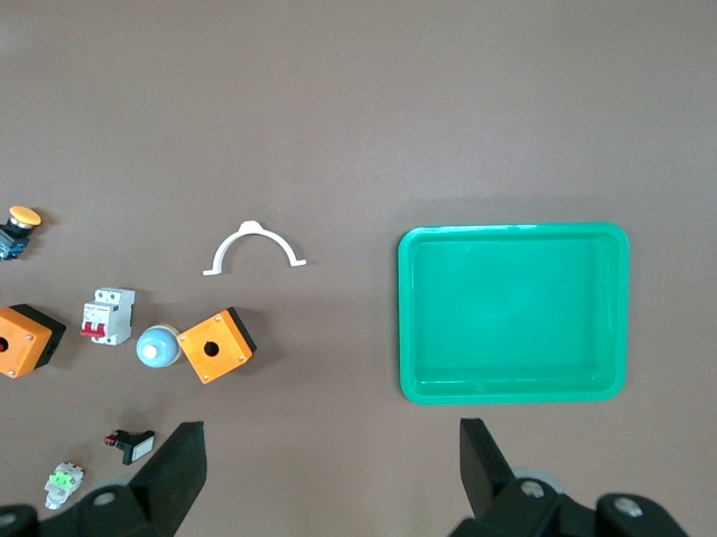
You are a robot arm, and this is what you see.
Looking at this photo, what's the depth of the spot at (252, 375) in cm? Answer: 66.7 centimetres
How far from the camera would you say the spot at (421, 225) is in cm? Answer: 64.3 centimetres
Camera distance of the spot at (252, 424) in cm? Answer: 67.4 centimetres
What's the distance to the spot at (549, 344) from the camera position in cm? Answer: 65.4 centimetres
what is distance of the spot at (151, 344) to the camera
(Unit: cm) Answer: 62.5 centimetres
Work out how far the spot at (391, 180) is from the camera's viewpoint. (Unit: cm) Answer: 63.7 centimetres
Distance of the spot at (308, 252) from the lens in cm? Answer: 64.9 centimetres
